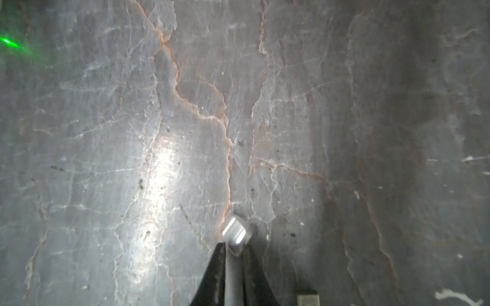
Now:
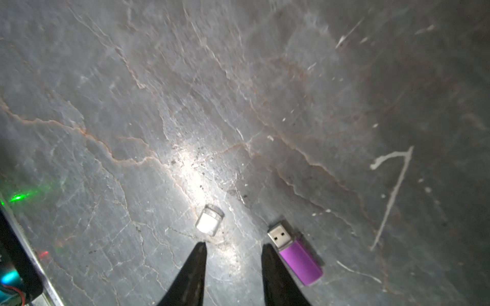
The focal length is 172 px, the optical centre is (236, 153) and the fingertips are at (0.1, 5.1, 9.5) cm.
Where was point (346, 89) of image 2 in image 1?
[451, 203]
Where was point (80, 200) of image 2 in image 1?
[96, 102]
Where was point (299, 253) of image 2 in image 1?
out of view
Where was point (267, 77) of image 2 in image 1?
[388, 138]
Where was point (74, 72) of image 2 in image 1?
out of view
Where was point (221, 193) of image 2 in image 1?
[269, 213]
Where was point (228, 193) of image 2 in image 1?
[276, 219]
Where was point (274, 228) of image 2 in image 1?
[308, 294]
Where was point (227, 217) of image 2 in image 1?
[258, 244]
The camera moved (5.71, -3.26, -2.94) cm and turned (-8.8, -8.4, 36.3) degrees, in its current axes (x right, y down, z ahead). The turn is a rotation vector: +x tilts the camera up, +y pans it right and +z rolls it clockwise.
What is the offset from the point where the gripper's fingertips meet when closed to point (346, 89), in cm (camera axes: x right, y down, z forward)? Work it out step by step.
Match in image 1: (451, 203)
Lens distortion: small
Corrected for the turn = (451, 203) rotated by (8.8, 8.4, -36.3) degrees = (514, 3)
Shift in x = 514 − 346 = 168 px
Pixels from centre = 514 − 236 = 278 px
Depth = (focal length × move right − pixels from centre × move ahead) / shift = (172 × 5.71 − 278 × (-2.94)) / 168 = (982.12 − (-817.32)) / 168 = 1799.44 / 168 = 10.7 cm
Right of the camera ≈ 6.9 cm
Down from the camera ≈ -3.7 cm
Offset = (right, down, depth) − fingertips = (6.9, -3.7, 10.7) − (0.1, 5.1, 9.5) = (6.8, -8.8, 1.2) cm
Between the fingers? no
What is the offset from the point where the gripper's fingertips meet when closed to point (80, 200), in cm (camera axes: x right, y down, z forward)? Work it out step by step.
Match in image 1: (96, 102)
Lens distortion: small
Corrected for the turn = (96, 102) rotated by (8.8, 8.4, -36.3) degrees = (121, 160)
Shift in x = 121 − 80 = 41 px
Pixels from centre = 121 − 236 = -115 px
Depth = (focal length × move right − pixels from centre × move ahead) / shift = (172 × 5.71 − (-115) × (-2.94)) / 41 = (982.12 − 338.1) / 41 = 644.02 / 41 = 15.7 cm
Right of the camera ≈ -14.2 cm
Down from the camera ≈ 4.0 cm
Offset = (right, down, depth) − fingertips = (-14.2, 4.0, 15.7) − (0.1, 5.1, 9.5) = (-14.3, -1.1, 6.2) cm
Between the fingers? no
